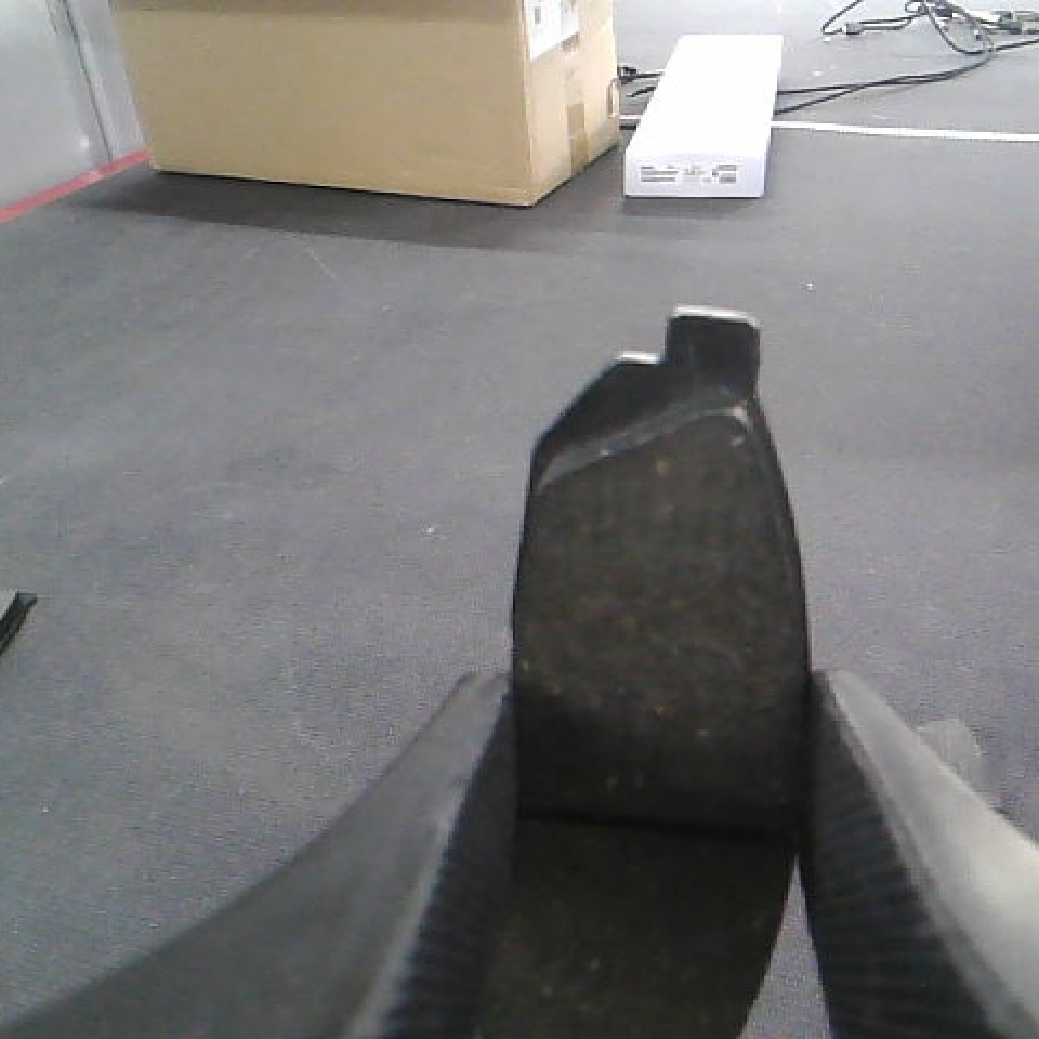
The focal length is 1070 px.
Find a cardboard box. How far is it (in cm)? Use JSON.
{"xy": [446, 98], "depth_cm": 102.5}
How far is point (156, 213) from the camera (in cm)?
108.3
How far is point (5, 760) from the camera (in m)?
0.46
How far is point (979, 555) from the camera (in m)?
0.56
